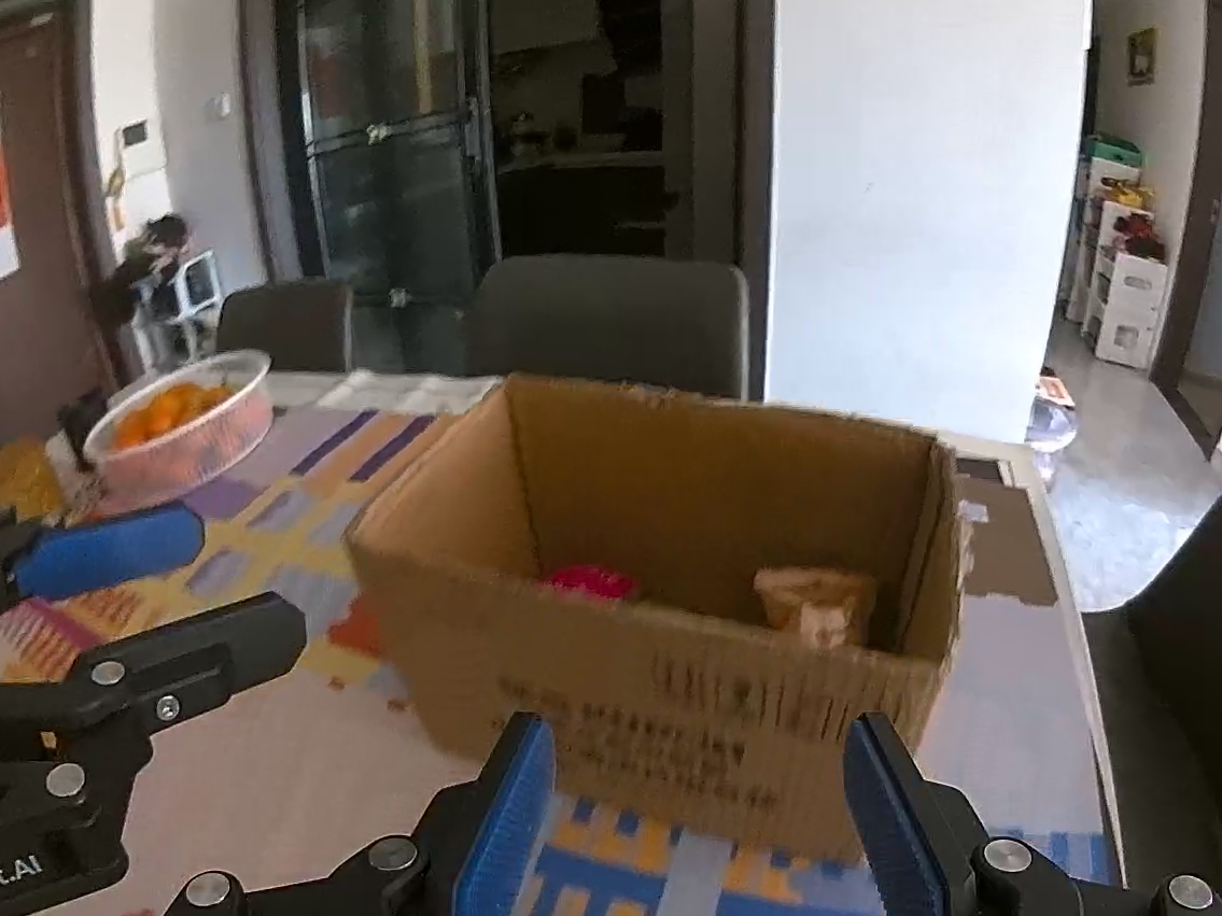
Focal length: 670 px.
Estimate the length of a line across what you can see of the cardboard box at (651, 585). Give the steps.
Real size ≈ 19.8 cm
Endpoints: (606, 801), (692, 396)
Apparent size = √((692 − 606)² + (801 − 396)²) = 414 px
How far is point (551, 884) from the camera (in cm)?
27.4
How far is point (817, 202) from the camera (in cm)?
117.6
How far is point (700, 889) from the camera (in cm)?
27.4
